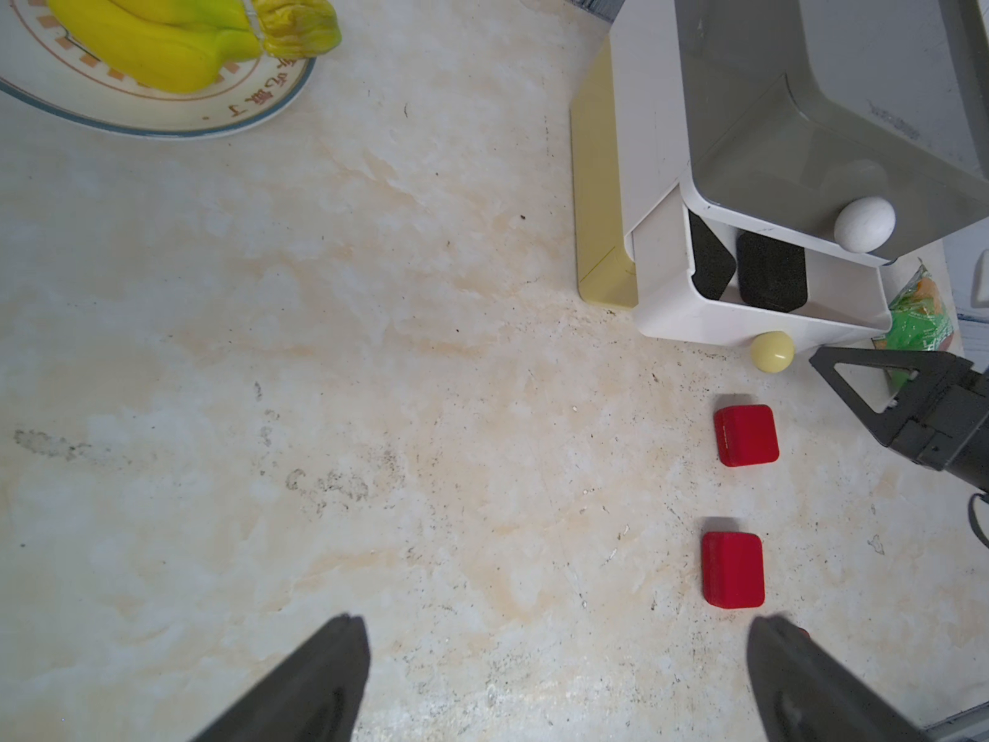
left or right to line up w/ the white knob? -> Right
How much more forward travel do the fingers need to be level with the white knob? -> 18.1cm
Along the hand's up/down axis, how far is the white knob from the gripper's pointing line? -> Up by 6.5cm
